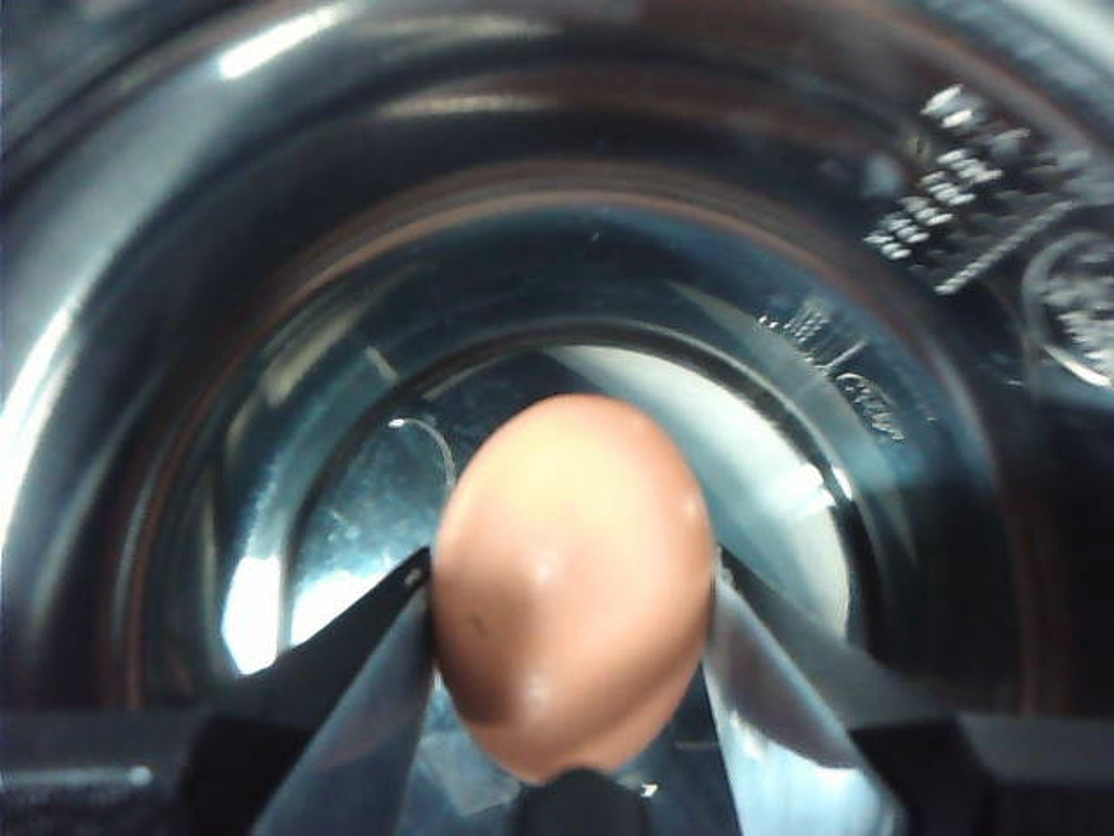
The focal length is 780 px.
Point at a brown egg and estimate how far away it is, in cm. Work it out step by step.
Position in the image: (575, 547)
Opposite edges: (432, 588), (711, 588)
Apparent size = 711 - 432 = 279 px
Actual size ~ 4.0 cm
Depth = focal length * actual size / apparent size = 780 * 4.0 / 279 = 11.2 cm
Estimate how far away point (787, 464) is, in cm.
19.3
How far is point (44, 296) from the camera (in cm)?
12.2
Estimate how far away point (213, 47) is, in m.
0.11
